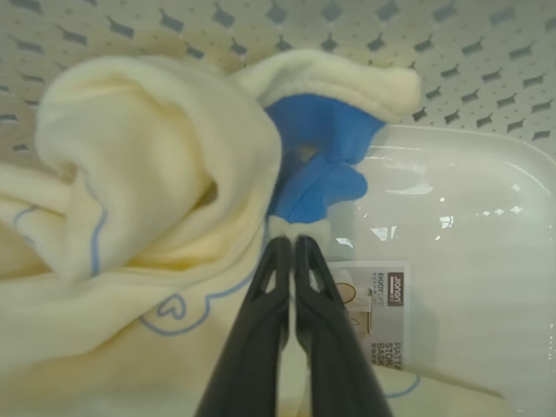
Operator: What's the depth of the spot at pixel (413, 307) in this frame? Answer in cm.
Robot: The spot at pixel (413, 307) sits about 16.2 cm away.
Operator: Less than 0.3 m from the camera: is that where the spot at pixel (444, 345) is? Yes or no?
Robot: yes
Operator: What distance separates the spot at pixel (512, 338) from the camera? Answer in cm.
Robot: About 15.8 cm.
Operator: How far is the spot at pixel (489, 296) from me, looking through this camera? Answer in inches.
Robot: That's 6.2 in.
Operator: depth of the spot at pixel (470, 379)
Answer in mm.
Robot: The depth is 164 mm.
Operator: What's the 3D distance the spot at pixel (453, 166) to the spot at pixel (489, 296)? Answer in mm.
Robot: ~60 mm
